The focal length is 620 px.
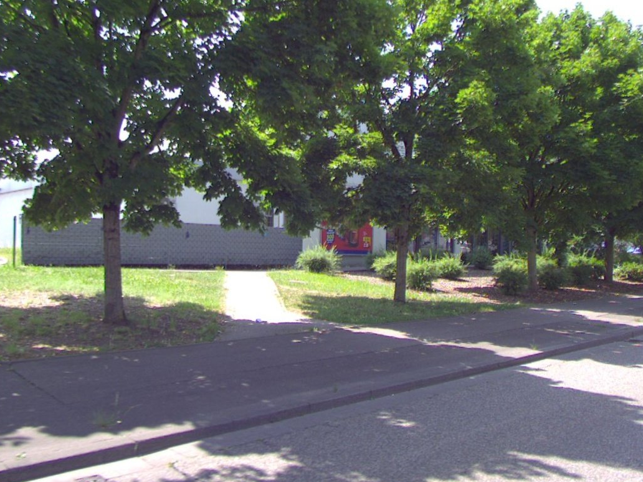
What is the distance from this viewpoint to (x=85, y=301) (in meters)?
11.7

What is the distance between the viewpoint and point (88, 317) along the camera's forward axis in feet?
32.3

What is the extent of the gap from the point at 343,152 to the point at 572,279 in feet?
46.8

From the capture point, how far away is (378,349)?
9300 mm

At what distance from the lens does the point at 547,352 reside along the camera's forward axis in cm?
1037

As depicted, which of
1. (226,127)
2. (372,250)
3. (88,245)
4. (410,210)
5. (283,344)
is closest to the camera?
(283,344)

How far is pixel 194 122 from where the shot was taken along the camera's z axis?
34.4 feet

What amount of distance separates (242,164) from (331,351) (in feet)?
12.6

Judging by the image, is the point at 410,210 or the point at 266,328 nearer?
the point at 266,328

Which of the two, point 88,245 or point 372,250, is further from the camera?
point 372,250

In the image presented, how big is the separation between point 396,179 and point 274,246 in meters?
12.5

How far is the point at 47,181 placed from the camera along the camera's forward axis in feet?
34.9

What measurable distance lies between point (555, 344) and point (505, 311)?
4513 mm

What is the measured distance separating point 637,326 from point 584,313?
1.78 metres

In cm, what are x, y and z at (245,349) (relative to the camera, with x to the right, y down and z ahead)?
(-107, 145, 853)

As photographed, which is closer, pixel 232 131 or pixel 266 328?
pixel 266 328

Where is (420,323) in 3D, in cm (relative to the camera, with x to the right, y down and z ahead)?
(191, 156, 1240)

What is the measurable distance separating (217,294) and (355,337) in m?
4.90

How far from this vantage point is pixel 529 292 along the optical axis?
20.0 metres

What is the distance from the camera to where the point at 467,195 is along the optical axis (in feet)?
48.4

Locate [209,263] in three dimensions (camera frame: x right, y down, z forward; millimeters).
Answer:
(-4079, 795, 22163)

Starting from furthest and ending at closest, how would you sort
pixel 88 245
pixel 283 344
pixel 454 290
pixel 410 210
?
1. pixel 454 290
2. pixel 88 245
3. pixel 410 210
4. pixel 283 344

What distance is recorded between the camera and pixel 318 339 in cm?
970
